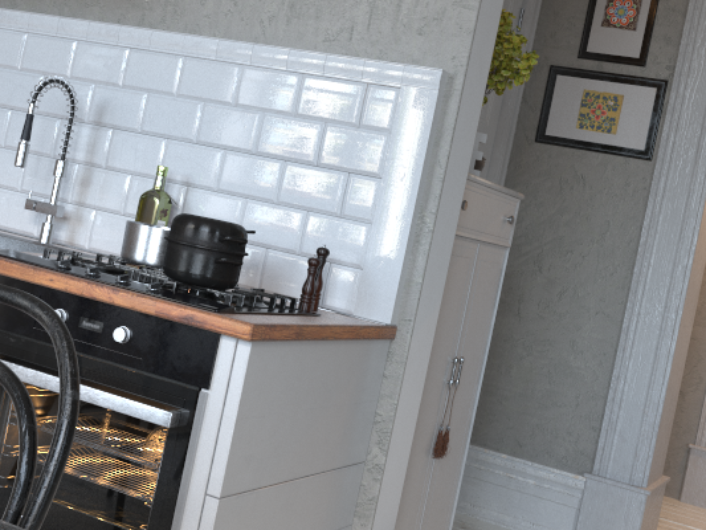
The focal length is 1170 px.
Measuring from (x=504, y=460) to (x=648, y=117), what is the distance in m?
1.51

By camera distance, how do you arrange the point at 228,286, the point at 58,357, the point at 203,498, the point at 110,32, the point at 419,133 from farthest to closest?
the point at 110,32
the point at 419,133
the point at 228,286
the point at 203,498
the point at 58,357

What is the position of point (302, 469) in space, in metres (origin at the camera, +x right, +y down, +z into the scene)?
(-0.12, 0.46, 2.69)

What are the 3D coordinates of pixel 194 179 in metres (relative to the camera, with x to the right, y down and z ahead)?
(-0.44, -0.24, 3.23)

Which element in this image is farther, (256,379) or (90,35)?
(90,35)

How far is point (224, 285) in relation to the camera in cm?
253

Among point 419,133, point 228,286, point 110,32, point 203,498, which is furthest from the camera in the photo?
point 110,32

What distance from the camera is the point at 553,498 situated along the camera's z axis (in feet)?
15.8

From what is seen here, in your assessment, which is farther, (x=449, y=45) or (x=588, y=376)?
(x=588, y=376)

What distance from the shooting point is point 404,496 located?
3.34 m

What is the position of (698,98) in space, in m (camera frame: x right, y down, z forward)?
(1.36, -0.66, 4.65)

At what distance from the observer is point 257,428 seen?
2440mm

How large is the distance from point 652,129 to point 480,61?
1886mm

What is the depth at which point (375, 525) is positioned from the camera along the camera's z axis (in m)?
3.04

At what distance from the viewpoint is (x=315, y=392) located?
2.67 metres

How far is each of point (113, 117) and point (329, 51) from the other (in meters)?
0.68

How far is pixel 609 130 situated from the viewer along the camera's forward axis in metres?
4.80

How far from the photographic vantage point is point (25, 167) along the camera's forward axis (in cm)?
347

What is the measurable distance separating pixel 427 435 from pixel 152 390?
120cm

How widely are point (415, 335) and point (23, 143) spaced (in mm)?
1170

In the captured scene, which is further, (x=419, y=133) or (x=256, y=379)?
(x=419, y=133)

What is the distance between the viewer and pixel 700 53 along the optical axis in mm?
4656

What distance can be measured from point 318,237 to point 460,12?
686 mm
